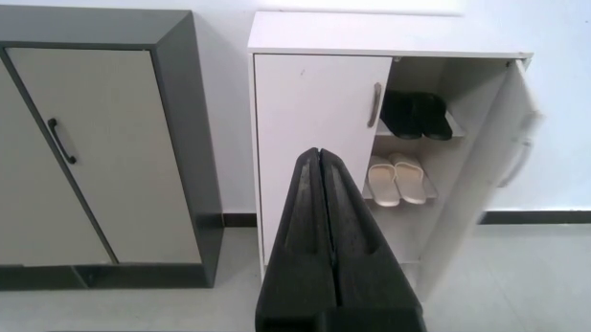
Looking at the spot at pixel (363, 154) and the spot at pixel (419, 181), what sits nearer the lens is the spot at pixel (363, 154).
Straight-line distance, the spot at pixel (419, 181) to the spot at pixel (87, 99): 31.8 inches.
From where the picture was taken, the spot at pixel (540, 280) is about 43.1 inches away.
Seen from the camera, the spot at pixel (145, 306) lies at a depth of 38.0 inches.
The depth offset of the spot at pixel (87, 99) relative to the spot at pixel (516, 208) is -27.5 inches.
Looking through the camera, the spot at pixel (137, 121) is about 24.0 inches away.
